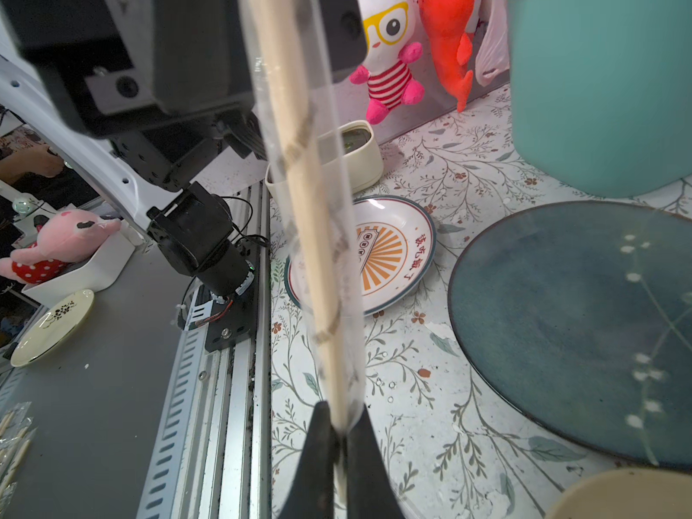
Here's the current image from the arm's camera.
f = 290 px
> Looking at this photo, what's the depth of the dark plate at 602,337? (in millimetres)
228 millimetres, roughly.
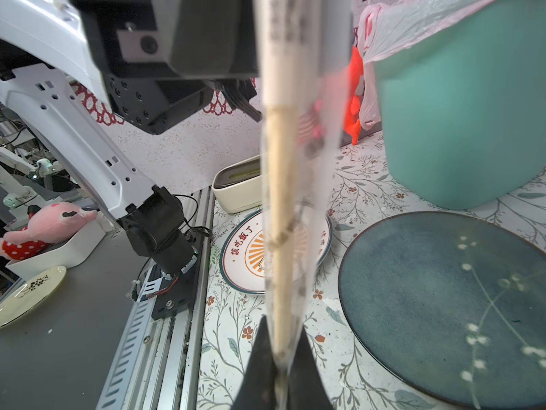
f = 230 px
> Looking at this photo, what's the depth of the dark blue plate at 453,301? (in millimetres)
241 millimetres, roughly.
